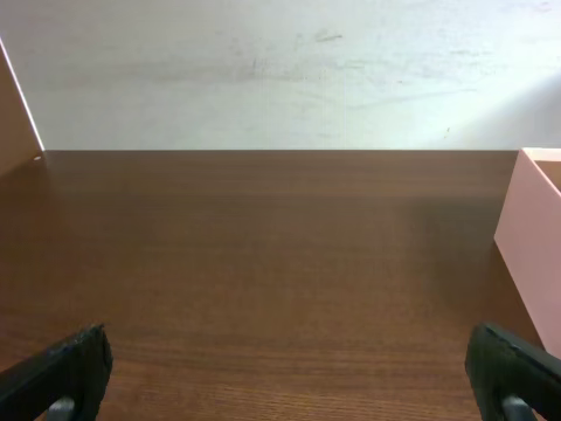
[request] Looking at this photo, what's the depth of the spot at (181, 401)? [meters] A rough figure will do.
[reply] About 0.26 m.
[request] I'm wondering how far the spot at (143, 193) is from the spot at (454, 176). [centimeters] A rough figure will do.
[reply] About 43 cm.
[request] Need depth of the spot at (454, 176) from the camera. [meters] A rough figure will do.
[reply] About 0.52 m.
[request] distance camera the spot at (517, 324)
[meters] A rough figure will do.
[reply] About 0.30 m.
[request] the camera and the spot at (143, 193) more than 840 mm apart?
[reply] No.
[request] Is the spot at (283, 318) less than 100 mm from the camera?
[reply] No.
